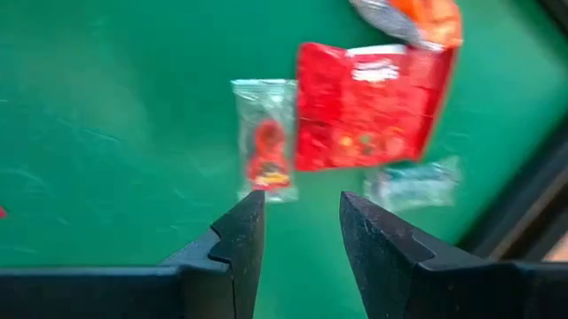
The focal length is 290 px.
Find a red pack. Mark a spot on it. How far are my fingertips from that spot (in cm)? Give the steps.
Where the fingertips would meet: at (309, 206), depth ≈ 10.9 cm
Red pack: at (371, 88), depth ≈ 17.3 cm
Ahead = object depth − fingertip depth = 17.3 − 10.9 = 6.4 cm
Right of the fingertips ≈ 4.3 cm
Down from the fingertips ≈ -6.0 cm
Distance = √(ahead² + right² + down²) = √(6.4² + 4.3² + (-6.0)²) = 9.8 cm
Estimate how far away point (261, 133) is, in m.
0.180
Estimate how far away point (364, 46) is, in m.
0.176
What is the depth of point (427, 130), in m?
0.192
